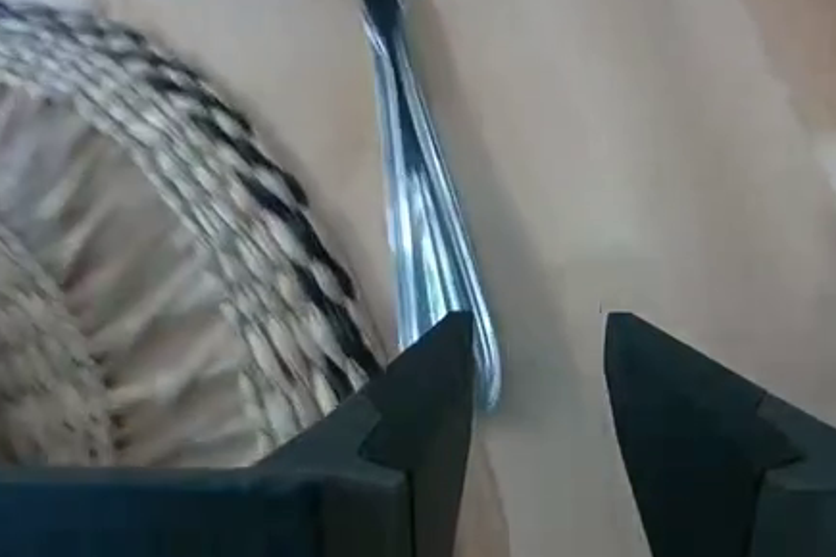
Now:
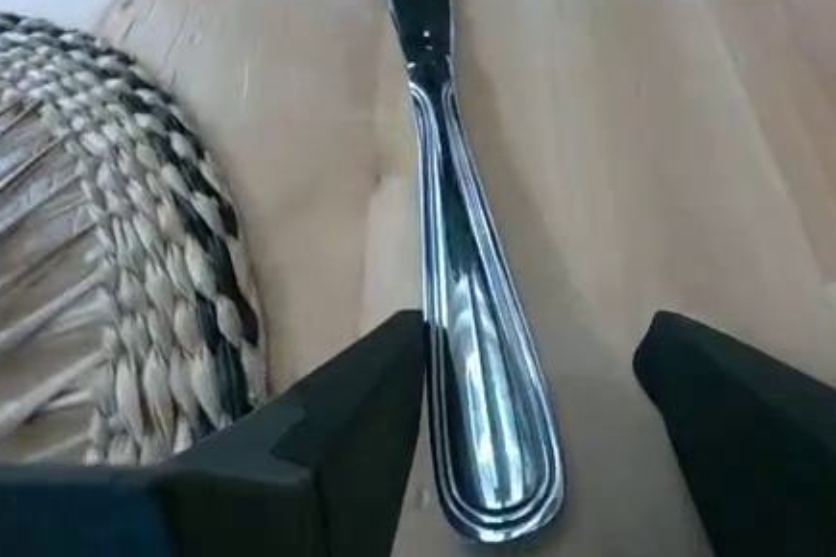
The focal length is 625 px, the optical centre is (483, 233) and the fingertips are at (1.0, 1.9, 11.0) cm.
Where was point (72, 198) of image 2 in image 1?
[141, 189]
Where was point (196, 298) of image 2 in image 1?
[294, 268]
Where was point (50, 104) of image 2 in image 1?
[81, 96]
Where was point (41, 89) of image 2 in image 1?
[64, 80]
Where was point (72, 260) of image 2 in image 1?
[164, 246]
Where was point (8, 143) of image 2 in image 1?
[55, 141]
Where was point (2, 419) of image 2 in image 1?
[163, 393]
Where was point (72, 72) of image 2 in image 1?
[86, 57]
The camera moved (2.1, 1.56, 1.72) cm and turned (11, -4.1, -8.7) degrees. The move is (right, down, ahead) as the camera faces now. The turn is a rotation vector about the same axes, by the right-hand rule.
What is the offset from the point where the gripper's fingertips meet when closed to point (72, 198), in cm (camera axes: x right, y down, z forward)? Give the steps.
Match in image 1: (141, 189)
Lens distortion: small
Corrected for the turn = (141, 189) rotated by (-11, 4.1, 8.7) degrees = (199, 262)
Disparity in x = 199 − 72 = 127 px
Pixels from centre = 199 − 483 = -284 px
Depth = (focal length × move right − pixels from centre × move ahead) / disparity = (625 × 2.1 − (-284) × 1.72) / 127 = (1312.5 − (-488.48)) / 127 = 1800.98 / 127 = 14.2 cm
Right of the camera ≈ -9.5 cm
Down from the camera ≈ -0.8 cm
From the fingertips = (right, down, depth) − fingertips = (-9.5, -0.8, 14.2) − (1.0, 1.9, 11.0) = (-10.5, -2.7, 3.2) cm
Between the fingers? no
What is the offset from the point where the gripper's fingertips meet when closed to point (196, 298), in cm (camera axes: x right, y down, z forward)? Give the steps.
Match in image 1: (294, 268)
Lens distortion: small
Corrected for the turn = (294, 268) rotated by (-11, 4.1, 8.7) degrees = (325, 363)
Disparity in x = 325 − 196 = 129 px
Pixels from centre = 325 − 483 = -158 px
Depth = (focal length × move right − pixels from centre × move ahead) / disparity = (625 × 2.1 − (-158) × 1.72) / 129 = (1312.5 − (-271.76)) / 129 = 1584.26 / 129 = 12.3 cm
Right of the camera = (x − centre x) × depth / focal length = (196 − 483) × 12.3 / 625 = -5.6 cm
Down from the camera = (y − centre y) × depth / focal length = (298 − 233) × 12.3 / 625 = 1.3 cm
From the fingertips = (right, down, depth) − fingertips = (-5.6, 1.3, 12.3) − (1.0, 1.9, 11.0) = (-6.6, -0.6, 1.3) cm
Between the fingers? no
